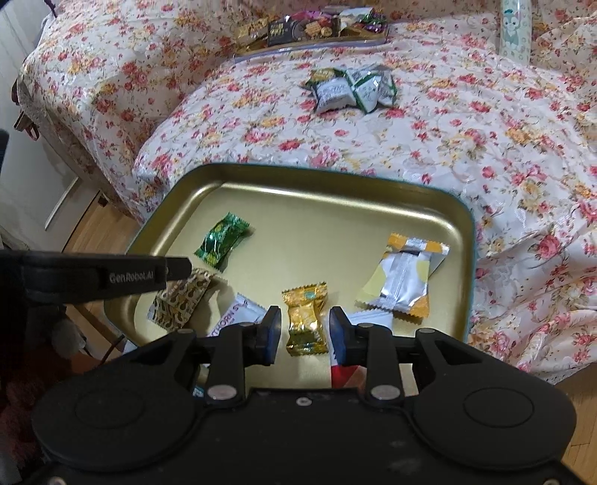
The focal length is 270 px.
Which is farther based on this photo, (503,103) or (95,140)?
(95,140)

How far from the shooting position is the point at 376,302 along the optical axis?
19.1 cm

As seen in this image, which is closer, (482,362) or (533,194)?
(482,362)

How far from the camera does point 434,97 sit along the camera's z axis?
288 mm

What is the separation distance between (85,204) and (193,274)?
1.877 m

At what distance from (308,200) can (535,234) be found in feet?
0.720

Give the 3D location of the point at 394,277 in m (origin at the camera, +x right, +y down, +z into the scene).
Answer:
(0.064, 0.024, 0.196)

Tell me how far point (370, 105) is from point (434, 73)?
0.149m

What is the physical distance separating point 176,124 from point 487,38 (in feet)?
2.082

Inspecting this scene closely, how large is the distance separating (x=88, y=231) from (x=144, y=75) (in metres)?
1.422

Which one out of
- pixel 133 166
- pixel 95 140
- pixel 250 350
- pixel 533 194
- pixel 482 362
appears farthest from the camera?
pixel 133 166

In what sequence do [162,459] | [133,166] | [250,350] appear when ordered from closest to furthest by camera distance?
1. [162,459]
2. [250,350]
3. [133,166]

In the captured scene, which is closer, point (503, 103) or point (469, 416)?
point (469, 416)

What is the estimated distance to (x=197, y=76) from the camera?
49.4 centimetres

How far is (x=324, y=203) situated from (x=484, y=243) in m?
0.156

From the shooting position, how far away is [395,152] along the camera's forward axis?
250 mm

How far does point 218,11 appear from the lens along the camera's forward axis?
0.436 meters

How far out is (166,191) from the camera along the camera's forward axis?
1.192 ft

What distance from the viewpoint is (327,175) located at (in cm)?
25.5

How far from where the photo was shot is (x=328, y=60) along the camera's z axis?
0.394m

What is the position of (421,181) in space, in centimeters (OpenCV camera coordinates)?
(10.1, -5.5, 22.6)

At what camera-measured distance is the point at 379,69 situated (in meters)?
0.318

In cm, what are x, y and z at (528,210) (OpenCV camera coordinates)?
(19.4, -3.0, 18.5)
